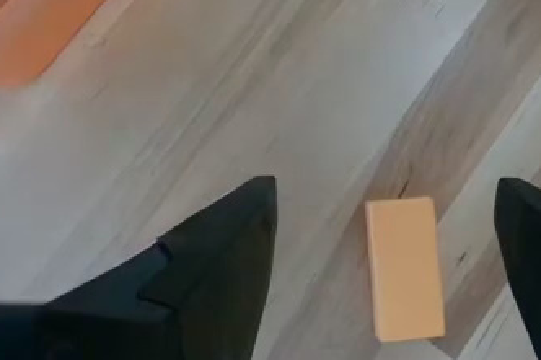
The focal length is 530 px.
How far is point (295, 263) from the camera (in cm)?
24.0
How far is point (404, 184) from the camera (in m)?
0.249
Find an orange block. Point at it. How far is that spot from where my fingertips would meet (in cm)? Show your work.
Where the fingertips would meet: at (396, 205), depth ≈ 11.0 cm
Orange block: at (404, 267), depth ≈ 23.2 cm
Ahead = object depth − fingertip depth = 23.2 − 11.0 = 12.2 cm
Right of the fingertips ≈ 1.5 cm
Down from the fingertips ≈ 4.9 cm
Total distance = √(ahead² + right² + down²) = √(12.2² + 1.5² + 4.9²) = 13.2 cm
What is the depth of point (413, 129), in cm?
25.2
